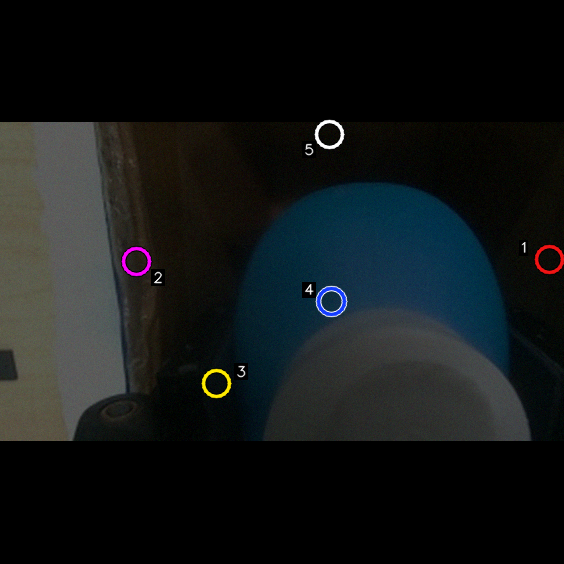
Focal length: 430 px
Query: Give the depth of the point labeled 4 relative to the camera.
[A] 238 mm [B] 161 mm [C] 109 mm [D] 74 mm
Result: [D]
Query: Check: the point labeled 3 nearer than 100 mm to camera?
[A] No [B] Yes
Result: [B]
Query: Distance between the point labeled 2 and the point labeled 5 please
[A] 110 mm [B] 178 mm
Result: [B]
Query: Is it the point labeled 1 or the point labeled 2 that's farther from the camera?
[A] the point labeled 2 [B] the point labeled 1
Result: [B]
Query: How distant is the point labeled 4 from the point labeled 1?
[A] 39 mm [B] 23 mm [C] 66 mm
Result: [C]
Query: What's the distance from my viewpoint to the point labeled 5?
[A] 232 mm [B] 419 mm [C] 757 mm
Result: [A]
